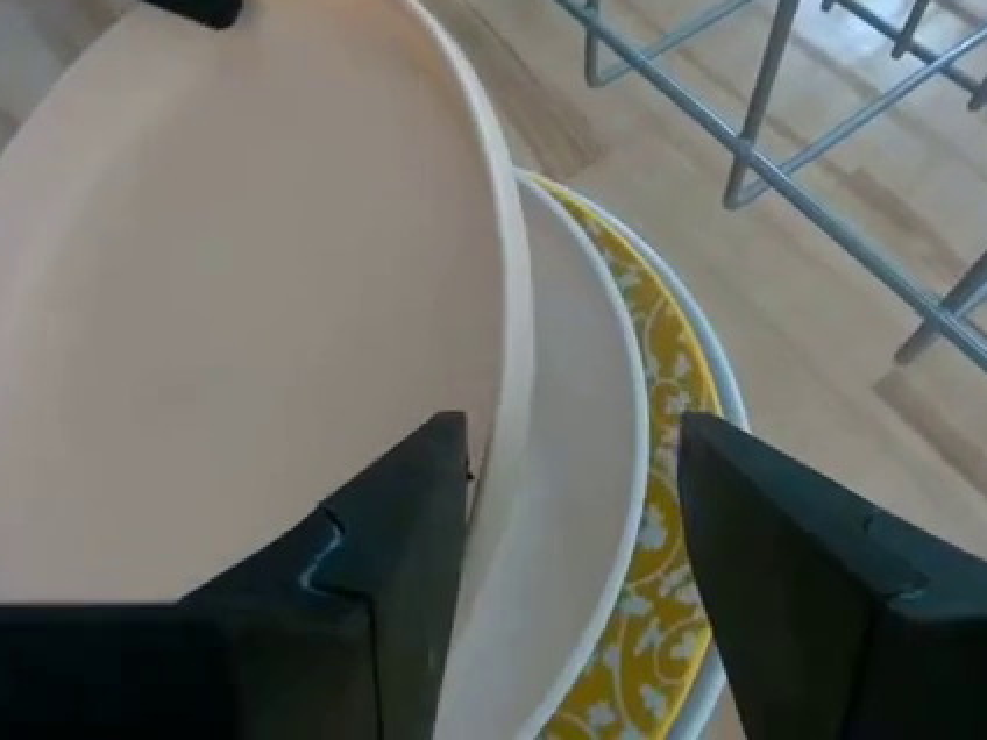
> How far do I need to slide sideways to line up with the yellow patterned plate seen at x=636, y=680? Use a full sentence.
Compared with the fingertips, the yellow patterned plate seen at x=636, y=680 sits off to the side by 14 mm right.
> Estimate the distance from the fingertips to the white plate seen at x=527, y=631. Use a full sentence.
The gap between the jaw tips and the white plate seen at x=527, y=631 is about 72 mm.
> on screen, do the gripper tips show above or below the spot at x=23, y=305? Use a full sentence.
In the picture, the gripper tips are below the spot at x=23, y=305.
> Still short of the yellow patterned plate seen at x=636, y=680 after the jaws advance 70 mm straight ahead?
no
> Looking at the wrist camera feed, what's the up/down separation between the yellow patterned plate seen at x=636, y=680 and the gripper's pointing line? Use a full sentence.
In the tool frame, the up-or-down offset from the tool line to the yellow patterned plate seen at x=636, y=680 is 83 mm down.
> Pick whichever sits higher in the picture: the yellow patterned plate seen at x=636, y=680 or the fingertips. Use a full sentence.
In the picture, the fingertips appear higher than the yellow patterned plate seen at x=636, y=680.
